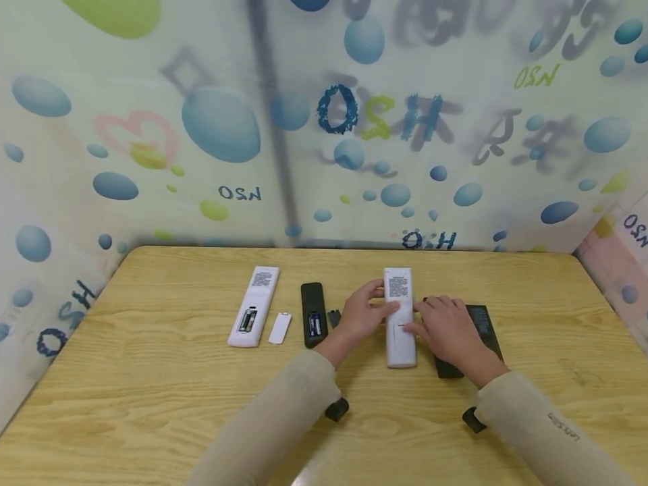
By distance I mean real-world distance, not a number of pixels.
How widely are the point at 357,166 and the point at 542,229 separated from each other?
0.43 meters

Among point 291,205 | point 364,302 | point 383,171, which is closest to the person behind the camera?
point 364,302

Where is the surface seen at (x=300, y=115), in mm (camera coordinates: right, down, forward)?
(-35, -221, 510)

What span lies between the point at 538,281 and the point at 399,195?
1.185 feet

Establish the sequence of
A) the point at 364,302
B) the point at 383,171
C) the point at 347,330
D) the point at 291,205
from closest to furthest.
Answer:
the point at 347,330
the point at 364,302
the point at 383,171
the point at 291,205

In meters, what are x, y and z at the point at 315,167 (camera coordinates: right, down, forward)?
(-0.015, -0.154, 0.596)

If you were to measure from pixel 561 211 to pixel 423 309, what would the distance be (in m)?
0.36

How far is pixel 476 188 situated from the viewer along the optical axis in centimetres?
59.5

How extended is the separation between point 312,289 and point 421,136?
1.208 feet

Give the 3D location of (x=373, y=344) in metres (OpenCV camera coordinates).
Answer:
(0.087, 0.200, 0.560)

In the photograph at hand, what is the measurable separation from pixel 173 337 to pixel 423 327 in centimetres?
41.7

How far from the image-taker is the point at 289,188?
2.020 feet

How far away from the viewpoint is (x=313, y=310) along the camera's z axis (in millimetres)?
590

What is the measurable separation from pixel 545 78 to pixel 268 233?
577 millimetres

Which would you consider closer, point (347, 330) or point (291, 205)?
point (347, 330)

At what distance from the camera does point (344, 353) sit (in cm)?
44.8

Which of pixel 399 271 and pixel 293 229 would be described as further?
pixel 293 229

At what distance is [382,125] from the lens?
512mm

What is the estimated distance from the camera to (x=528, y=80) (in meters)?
0.45

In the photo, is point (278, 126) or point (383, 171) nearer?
point (278, 126)

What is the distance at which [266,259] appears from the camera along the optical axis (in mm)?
700

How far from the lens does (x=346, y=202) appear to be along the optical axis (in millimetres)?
650

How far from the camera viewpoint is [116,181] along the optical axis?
2.069ft
